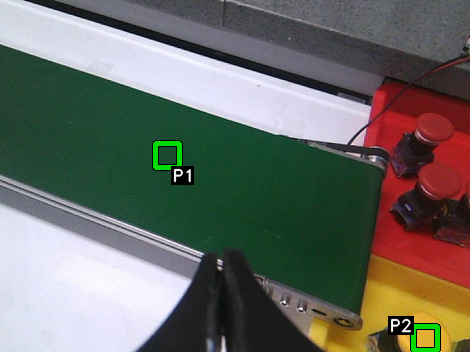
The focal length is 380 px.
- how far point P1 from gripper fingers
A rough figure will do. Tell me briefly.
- About 26 centimetres.
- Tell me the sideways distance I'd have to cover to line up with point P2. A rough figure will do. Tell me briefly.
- Best guess: 15 centimetres to the right.
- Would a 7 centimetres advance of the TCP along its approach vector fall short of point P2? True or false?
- true
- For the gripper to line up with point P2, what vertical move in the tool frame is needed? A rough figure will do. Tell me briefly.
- Approximately 14 centimetres down.
